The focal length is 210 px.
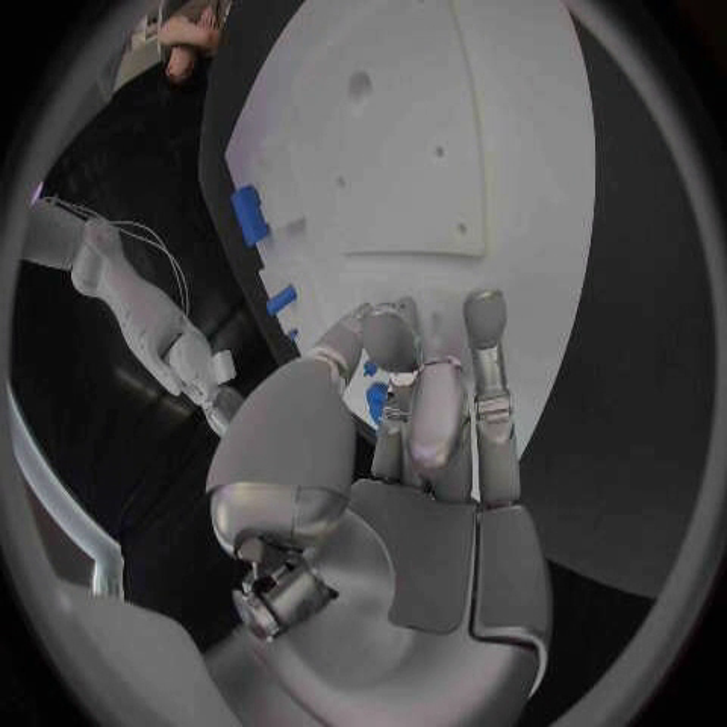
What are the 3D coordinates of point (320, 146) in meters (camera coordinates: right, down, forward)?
(-0.031, -0.121, 0.110)

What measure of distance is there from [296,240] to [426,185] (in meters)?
0.16

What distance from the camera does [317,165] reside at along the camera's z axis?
122 millimetres

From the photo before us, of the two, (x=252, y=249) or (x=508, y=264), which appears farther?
(x=252, y=249)

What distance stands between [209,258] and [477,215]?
0.98 metres

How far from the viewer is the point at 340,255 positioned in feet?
0.53

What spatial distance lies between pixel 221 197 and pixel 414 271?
452 millimetres

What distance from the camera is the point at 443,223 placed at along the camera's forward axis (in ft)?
0.29

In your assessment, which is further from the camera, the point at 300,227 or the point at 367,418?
the point at 367,418

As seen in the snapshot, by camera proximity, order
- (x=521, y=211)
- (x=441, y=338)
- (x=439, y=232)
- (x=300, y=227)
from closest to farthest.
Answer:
(x=521, y=211), (x=439, y=232), (x=441, y=338), (x=300, y=227)

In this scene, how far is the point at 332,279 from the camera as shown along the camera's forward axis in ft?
0.61

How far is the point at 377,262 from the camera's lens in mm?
139

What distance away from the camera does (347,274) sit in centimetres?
16.1

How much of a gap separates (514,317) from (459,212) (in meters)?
0.05

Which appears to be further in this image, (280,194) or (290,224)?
(290,224)

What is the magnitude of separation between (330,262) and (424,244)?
0.10 metres

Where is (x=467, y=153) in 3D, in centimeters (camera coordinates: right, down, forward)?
(4.3, -7.1, 6.3)

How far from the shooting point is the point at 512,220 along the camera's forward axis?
0.226 feet

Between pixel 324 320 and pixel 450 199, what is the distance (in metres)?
0.18

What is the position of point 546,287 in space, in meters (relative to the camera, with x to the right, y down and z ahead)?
(0.085, -0.029, 0.071)

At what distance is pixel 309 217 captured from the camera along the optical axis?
162mm

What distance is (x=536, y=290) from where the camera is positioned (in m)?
0.07

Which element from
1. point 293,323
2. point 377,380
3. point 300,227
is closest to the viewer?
point 300,227
